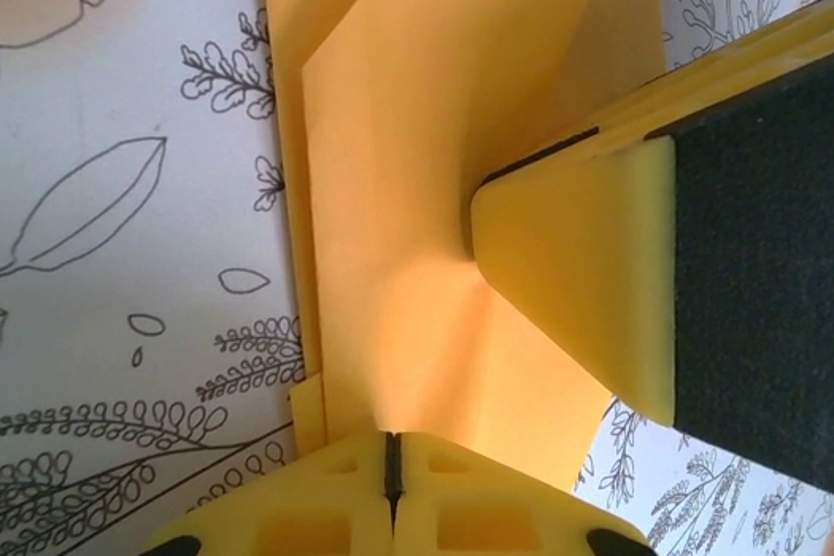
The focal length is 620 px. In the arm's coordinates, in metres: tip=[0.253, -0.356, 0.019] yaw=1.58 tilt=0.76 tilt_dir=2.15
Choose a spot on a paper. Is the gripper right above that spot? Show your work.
Paper: pixel (83, 343)
Where the gripper would land: (376, 456)
Error right in the picture ≈ -0.041 m
Error up in the picture ≈ 0.024 m
Picture right, in the arm's axes = (cos(yaw), sin(yaw)) = (cos(1.58), sin(1.58)) = (-0.009, 1.000)
Picture up, in the arm's axes = (-sin(yaw), cos(yaw)) = (-1.000, -0.009)
Move = error right * picture right + error up * picture up = -0.041 * (-0.009, 1.000) + 0.024 * (-1.000, -0.009) = (-0.024, -0.041) m
Goal = tip + move = (0.253, -0.356) + (-0.024, -0.041) = (0.229, -0.397) m
Distance to move = sqrt((-0.024)^2 + (-0.041)^2) = 0.048 m
Lined up (within 0.02 m)? 0.048 >= 0.02, so no
